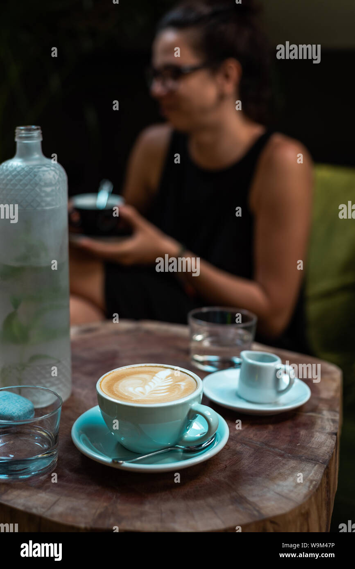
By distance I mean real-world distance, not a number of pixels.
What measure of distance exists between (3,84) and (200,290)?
1453 mm

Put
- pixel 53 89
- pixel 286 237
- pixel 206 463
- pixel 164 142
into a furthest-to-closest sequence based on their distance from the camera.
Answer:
pixel 53 89
pixel 164 142
pixel 286 237
pixel 206 463

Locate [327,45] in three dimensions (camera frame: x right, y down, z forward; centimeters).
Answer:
(60, -96, 220)

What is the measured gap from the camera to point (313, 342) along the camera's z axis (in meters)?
1.94

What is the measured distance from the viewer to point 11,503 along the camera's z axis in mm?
611

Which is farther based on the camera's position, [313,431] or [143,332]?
[143,332]

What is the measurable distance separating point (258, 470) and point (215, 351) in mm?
351

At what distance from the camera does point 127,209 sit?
1539 mm

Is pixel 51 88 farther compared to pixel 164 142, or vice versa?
pixel 51 88

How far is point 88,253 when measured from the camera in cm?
150

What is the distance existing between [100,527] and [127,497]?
0.05 meters

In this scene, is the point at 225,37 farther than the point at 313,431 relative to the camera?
Yes

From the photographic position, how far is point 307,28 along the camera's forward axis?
2240 mm

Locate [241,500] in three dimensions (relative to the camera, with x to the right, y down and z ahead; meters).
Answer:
(0.07, 0.25, 0.62)

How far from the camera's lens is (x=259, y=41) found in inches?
68.5

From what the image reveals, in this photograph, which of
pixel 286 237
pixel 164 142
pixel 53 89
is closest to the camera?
pixel 286 237

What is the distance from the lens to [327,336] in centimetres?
192

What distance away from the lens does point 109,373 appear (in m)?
0.72

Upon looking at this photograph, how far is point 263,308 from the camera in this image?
1.64m

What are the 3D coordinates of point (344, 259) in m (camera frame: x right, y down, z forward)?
(0.58, -0.09, 1.89)

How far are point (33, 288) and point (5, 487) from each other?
27 cm

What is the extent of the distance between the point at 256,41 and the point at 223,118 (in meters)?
0.26

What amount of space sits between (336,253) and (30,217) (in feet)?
4.58
